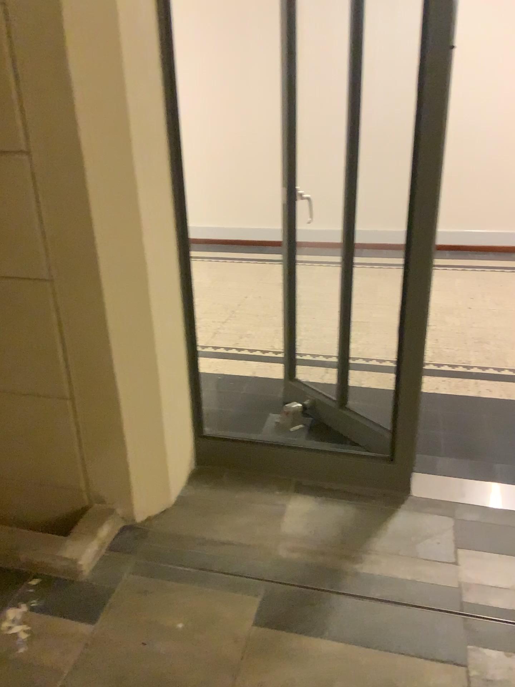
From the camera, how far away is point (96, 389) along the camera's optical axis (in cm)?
195

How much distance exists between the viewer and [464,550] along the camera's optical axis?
1.93 metres

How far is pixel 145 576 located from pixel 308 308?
1.83 meters

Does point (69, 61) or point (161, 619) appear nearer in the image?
point (69, 61)

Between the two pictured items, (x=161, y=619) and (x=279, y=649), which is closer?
(x=279, y=649)

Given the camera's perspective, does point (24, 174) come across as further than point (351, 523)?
No

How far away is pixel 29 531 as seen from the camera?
2.06 metres

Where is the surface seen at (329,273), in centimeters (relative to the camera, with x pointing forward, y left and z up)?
(326, -42, 36)

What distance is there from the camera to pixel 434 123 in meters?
1.74

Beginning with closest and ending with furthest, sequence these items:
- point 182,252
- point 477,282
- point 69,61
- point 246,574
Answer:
point 69,61, point 246,574, point 182,252, point 477,282

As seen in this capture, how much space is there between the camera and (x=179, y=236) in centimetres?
203

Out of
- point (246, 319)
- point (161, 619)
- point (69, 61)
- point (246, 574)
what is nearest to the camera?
point (69, 61)

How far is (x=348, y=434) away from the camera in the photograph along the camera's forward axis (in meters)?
2.32

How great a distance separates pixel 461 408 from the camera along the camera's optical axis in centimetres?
281

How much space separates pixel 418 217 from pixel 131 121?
0.95 metres

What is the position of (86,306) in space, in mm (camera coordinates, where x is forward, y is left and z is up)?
(1833, 549, 97)

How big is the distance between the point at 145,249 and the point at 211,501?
102 cm

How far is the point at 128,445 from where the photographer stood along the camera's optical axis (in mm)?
2004

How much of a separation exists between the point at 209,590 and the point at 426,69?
172 centimetres

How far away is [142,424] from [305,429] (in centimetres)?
88

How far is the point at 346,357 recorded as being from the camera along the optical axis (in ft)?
8.23

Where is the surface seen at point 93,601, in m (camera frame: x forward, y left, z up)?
(1.78, 0.51, -0.83)

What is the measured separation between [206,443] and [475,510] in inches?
43.6
